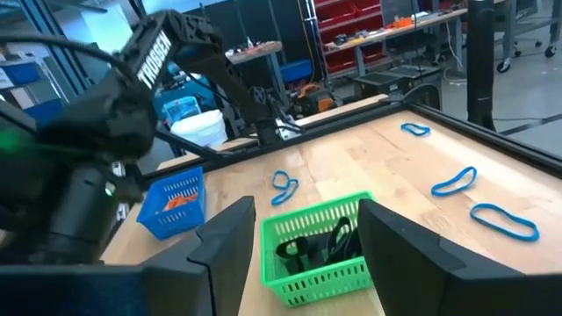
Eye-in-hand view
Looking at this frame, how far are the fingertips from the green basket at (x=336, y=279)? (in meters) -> The green basket at (x=336, y=279) is 0.223 meters away.
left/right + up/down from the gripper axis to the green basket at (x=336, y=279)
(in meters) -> The gripper should go 0.046 meters to the right and 0.167 meters down.
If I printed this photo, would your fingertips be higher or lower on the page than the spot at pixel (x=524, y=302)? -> In the photo, the fingertips appear higher than the spot at pixel (x=524, y=302).
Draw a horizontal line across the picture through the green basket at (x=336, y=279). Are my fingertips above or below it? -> In the picture, the fingertips are above the green basket at (x=336, y=279).
